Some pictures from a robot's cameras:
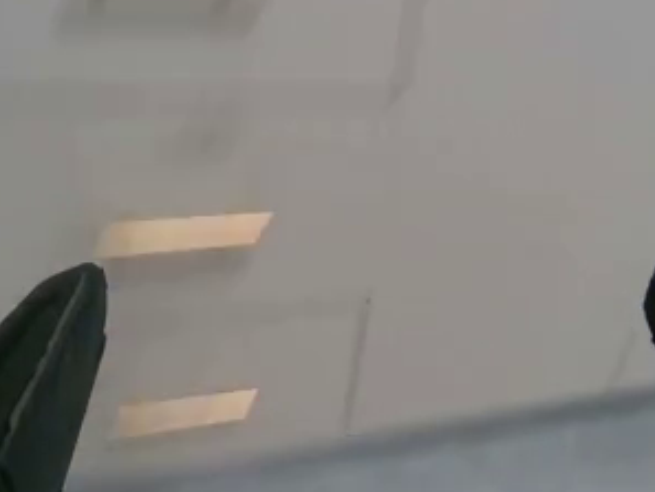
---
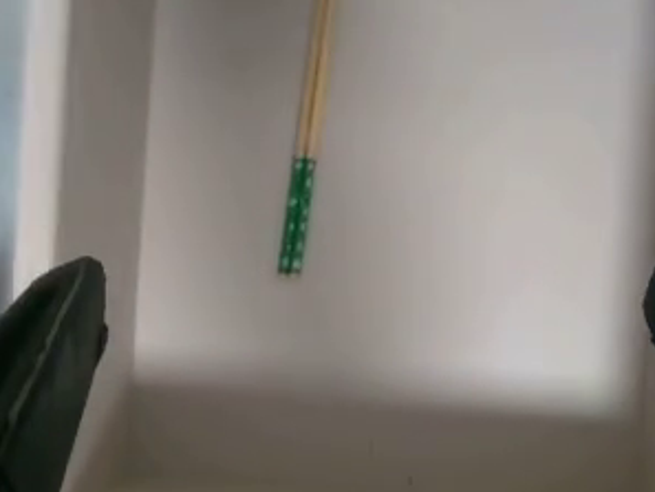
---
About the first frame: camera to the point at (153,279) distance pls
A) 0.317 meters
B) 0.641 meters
B
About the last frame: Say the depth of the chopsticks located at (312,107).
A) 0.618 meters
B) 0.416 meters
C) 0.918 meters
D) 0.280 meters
B
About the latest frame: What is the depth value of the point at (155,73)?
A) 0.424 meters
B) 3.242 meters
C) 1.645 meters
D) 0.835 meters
A
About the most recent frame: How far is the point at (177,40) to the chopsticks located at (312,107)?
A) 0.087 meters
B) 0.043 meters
A
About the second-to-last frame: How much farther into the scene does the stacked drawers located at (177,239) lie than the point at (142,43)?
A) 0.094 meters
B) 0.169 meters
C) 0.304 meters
A
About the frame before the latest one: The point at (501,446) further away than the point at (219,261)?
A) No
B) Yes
B
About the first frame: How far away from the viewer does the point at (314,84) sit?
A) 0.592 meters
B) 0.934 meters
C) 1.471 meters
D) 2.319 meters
A
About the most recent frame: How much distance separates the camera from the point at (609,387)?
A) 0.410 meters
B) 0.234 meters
A
